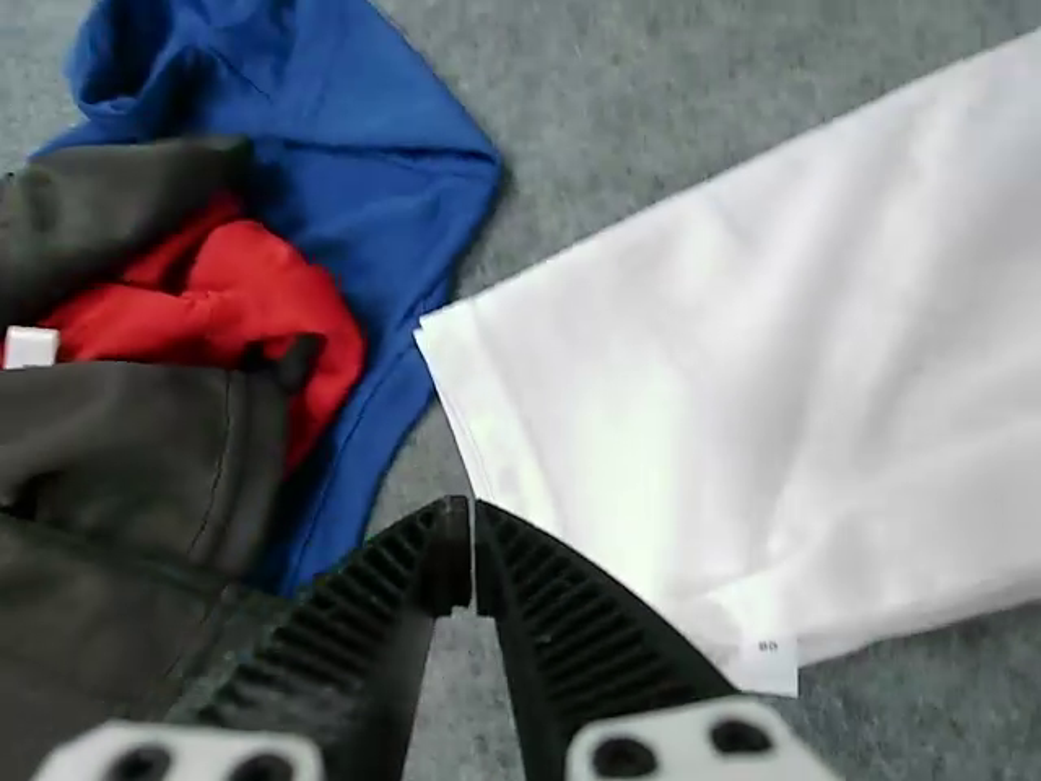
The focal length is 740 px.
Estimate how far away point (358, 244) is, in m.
0.27
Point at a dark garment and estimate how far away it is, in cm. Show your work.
Position in the image: (88, 207)
Opposite edges: (72, 150), (134, 253)
Size in the image = √((134 - 72)² + (253 - 150)²) = 120 px
Real size ≈ 4.2 cm
Depth = focal length × real size / size in the image = 740 × 4.2 / 120 = 25.9 cm
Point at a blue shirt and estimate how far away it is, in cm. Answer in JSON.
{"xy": [374, 174], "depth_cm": 27.2}
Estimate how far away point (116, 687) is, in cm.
21.6
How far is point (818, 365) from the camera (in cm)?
22.2
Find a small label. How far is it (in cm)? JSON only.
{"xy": [765, 667], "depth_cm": 20.9}
